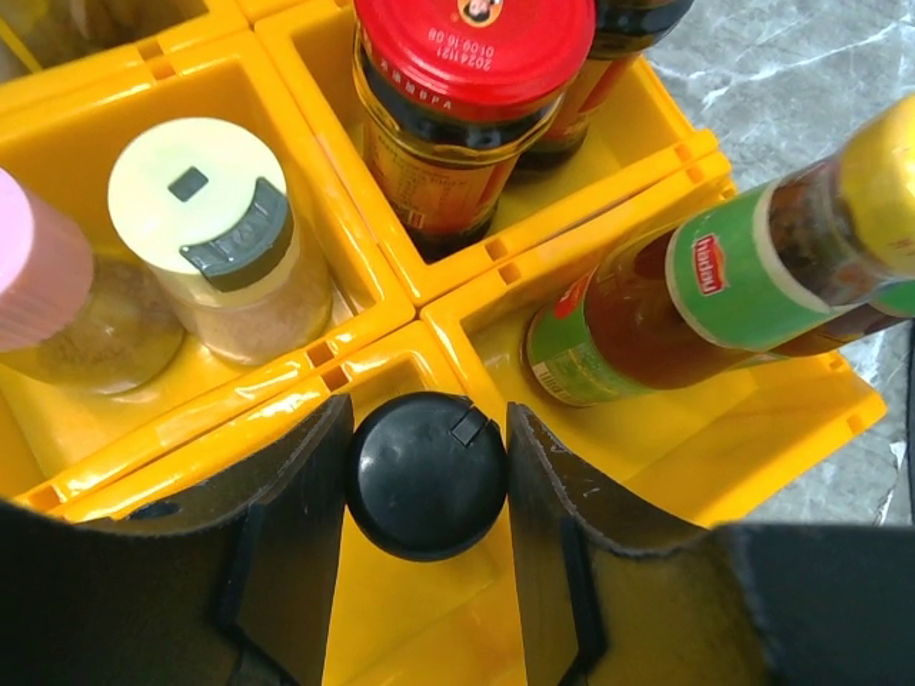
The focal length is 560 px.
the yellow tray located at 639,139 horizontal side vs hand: right
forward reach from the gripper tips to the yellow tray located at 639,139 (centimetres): 18
